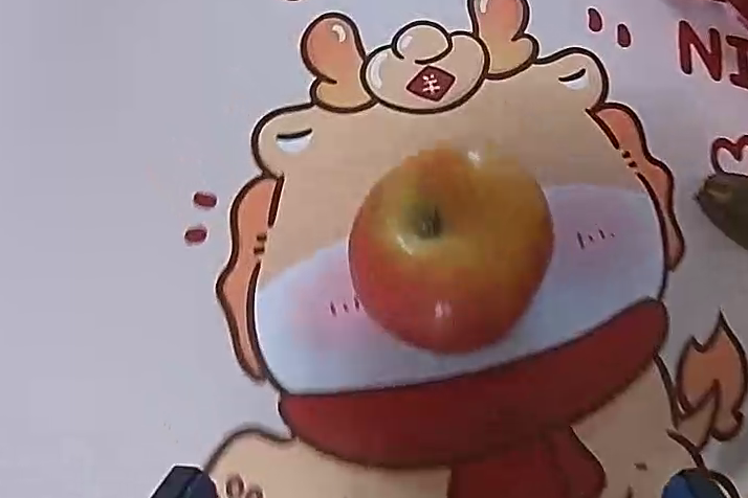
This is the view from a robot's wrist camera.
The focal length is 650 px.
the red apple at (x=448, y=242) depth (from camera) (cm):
18.3
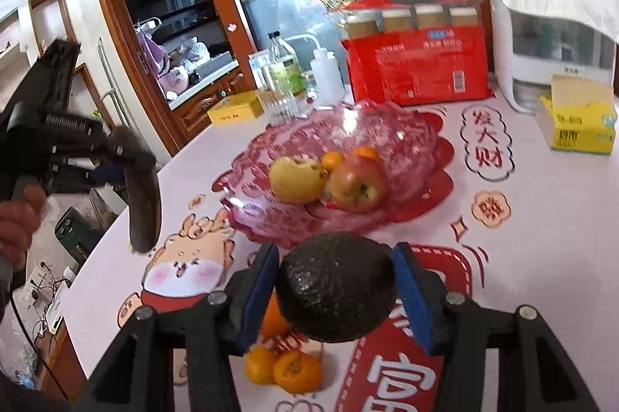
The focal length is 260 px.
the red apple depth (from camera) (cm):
28.2
